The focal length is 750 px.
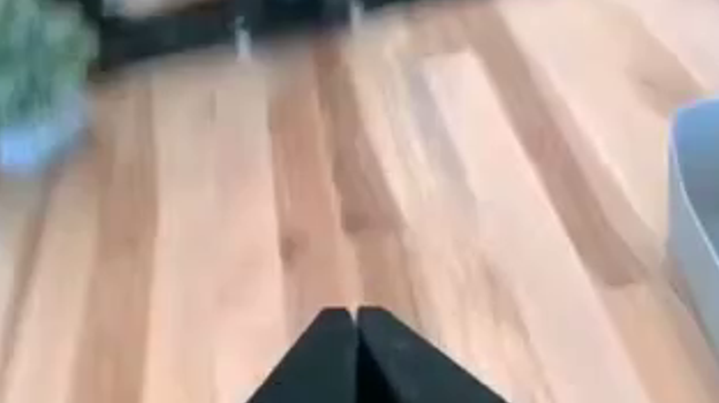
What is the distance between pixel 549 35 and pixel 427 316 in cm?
30.9

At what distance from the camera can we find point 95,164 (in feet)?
1.998

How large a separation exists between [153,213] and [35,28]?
0.554 feet

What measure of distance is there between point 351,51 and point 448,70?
0.095 m

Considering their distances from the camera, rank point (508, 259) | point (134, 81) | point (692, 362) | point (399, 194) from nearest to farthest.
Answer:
point (692, 362)
point (508, 259)
point (399, 194)
point (134, 81)

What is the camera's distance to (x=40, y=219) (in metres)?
0.566

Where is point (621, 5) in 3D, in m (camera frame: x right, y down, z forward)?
(0.216, -0.164, 0.655)

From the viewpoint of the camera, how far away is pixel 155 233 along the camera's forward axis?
1.744ft

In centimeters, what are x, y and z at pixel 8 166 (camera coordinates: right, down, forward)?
(-28.1, -2.8, 57.1)

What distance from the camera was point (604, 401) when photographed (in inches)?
15.06

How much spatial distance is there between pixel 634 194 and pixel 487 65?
7.20 inches

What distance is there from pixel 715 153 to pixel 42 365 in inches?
16.99

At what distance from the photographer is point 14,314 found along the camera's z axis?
19.42 inches

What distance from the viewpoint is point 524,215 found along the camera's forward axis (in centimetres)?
48.9

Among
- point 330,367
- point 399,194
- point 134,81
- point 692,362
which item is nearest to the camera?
point 330,367

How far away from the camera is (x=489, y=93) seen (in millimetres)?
594

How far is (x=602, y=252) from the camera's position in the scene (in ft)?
1.498

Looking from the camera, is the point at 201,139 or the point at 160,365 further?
the point at 201,139

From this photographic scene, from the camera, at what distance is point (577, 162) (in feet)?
1.705

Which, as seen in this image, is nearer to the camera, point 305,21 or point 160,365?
point 160,365

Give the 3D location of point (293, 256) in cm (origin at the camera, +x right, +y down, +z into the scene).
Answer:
(-4.4, 3.6, 49.2)

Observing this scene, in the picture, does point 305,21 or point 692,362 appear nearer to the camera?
point 692,362

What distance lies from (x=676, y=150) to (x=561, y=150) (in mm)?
80
